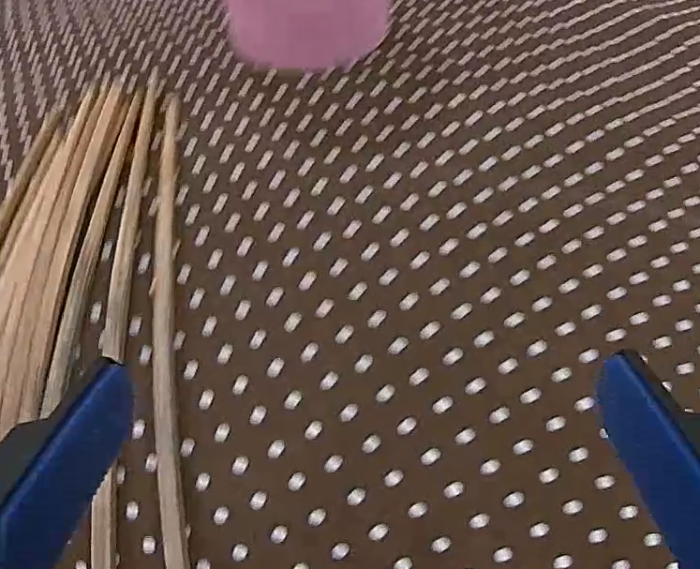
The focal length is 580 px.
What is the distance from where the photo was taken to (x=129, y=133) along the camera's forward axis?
9.14 inches

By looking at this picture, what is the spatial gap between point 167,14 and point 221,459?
0.246 m

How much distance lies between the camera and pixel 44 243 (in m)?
0.201

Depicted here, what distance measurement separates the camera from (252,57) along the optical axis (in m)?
0.252

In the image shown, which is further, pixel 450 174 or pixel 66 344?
pixel 450 174

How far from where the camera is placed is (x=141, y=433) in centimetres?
16.9

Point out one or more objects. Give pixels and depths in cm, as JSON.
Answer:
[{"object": "chopsticks", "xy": [64, 265], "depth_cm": 19.4}]

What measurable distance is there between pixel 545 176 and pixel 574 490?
120 millimetres

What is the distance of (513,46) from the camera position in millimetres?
257

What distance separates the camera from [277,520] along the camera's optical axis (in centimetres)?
15.4

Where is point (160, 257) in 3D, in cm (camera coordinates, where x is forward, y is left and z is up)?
(19.9, 6.7, 0.8)

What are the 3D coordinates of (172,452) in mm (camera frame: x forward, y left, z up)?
(161, 52, -51)

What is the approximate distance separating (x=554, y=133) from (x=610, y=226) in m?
0.051

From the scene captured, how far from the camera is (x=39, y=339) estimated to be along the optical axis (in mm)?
179

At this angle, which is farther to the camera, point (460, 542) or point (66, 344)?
point (66, 344)

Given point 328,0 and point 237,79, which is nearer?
point 328,0

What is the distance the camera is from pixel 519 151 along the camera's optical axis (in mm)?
220

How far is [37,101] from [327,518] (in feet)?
0.799
